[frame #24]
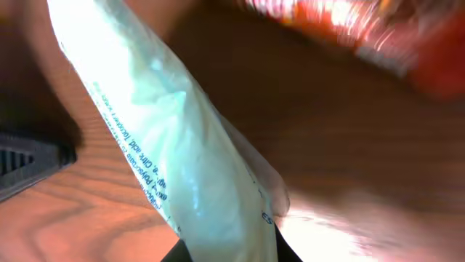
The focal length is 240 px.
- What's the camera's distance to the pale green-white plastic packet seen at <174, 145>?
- 0.067 metres
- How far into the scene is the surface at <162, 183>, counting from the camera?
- 0.066 metres
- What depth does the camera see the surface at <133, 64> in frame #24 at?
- 0.072 metres
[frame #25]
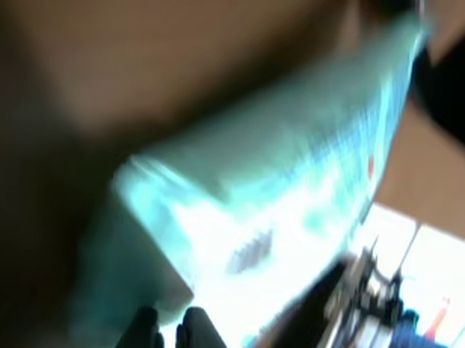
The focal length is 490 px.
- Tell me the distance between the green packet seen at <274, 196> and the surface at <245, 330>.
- 0.049 metres
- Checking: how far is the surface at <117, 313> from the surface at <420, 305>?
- 3.017 metres
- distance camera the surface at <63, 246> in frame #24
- 0.199 metres
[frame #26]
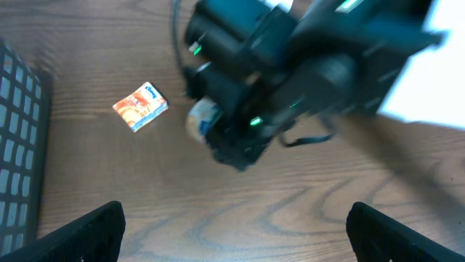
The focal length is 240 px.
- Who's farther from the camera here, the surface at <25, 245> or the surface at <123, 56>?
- the surface at <123, 56>
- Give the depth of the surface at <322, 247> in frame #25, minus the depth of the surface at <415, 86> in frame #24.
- 0.090 metres
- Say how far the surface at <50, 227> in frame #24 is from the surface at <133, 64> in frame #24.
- 0.210 metres
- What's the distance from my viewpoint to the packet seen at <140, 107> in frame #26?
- 0.388 metres
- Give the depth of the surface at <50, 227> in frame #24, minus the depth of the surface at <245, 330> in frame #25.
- 0.051 metres
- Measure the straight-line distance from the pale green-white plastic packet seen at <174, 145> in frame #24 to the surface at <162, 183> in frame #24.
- 0.011 metres
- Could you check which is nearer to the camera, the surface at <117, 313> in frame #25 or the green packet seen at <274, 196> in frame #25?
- the surface at <117, 313> in frame #25
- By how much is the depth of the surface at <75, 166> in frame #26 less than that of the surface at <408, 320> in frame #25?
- 2.505 metres
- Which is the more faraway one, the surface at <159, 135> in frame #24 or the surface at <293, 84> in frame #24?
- the surface at <293, 84> in frame #24
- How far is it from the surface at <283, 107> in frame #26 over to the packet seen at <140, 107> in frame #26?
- 0.278 metres
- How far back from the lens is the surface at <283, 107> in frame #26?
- 0.189 metres
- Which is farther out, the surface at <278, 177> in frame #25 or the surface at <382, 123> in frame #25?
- the surface at <382, 123> in frame #25
